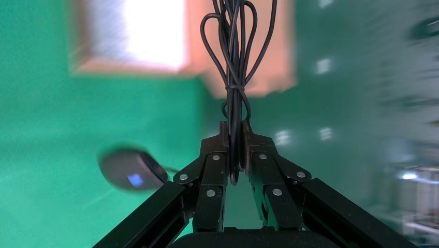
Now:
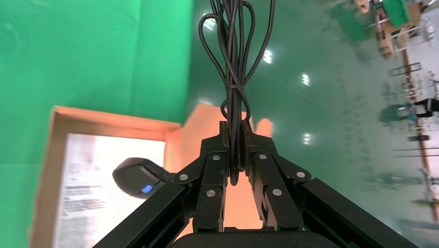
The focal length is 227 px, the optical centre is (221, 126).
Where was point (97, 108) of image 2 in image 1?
out of view
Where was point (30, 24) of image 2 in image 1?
out of view
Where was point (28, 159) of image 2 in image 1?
out of view
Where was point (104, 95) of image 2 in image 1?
out of view
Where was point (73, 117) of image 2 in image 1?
out of view
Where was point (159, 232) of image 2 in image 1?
on the gripper
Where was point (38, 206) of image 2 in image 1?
out of view
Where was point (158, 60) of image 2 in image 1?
out of view
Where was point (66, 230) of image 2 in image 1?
[118, 20]
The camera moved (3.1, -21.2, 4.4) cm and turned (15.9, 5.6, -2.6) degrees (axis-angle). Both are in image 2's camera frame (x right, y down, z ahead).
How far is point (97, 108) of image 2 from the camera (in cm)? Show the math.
In image 1: out of view, so can't triangulate
Estimated depth ≈ 35.1 cm
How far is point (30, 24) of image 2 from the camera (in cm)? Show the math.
In image 1: out of view, so can't triangulate
Estimated depth ≈ 30.8 cm
